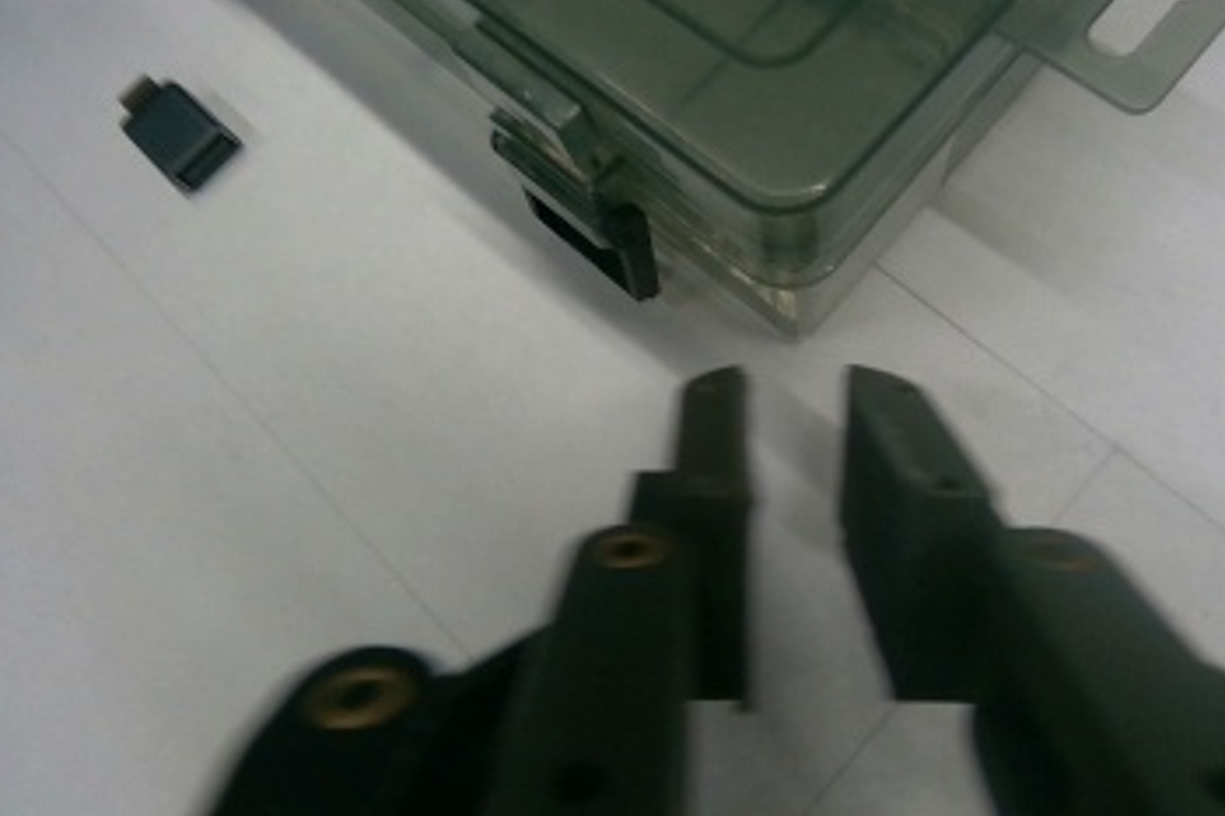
How far would I have to move to get from the small dark block located at [180, 134] to the box located at [771, 82] in a straight line? [centimetres]
Answer:
12.7
Can I get the width of the small dark block located at [180, 134]? [centimetres]
Answer:
1.5
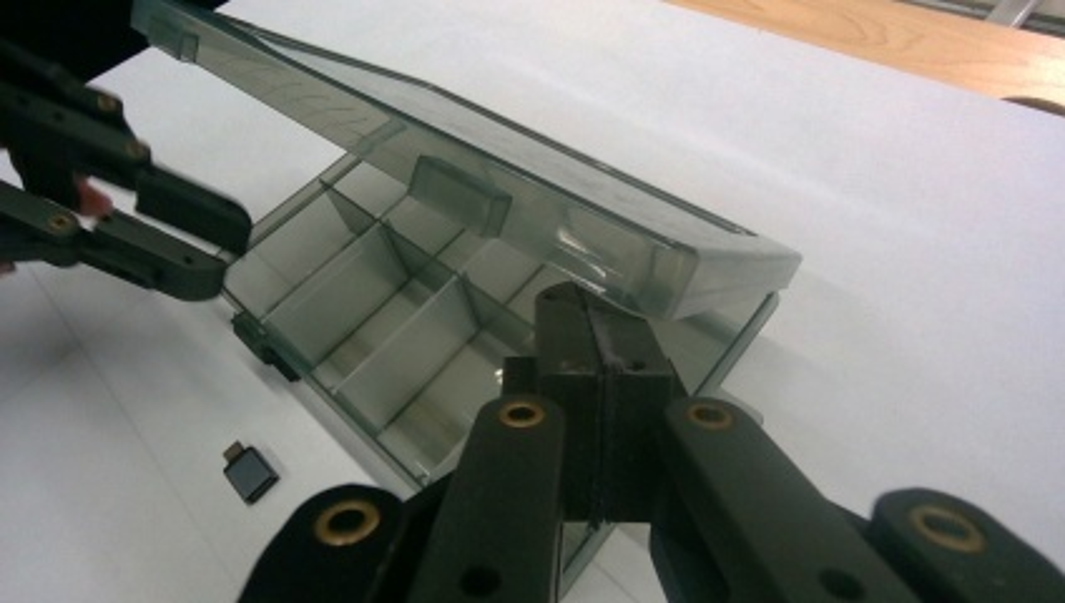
Can I get the width of the adapter located at [252, 476]? [centimetres]
Answer:
1.5
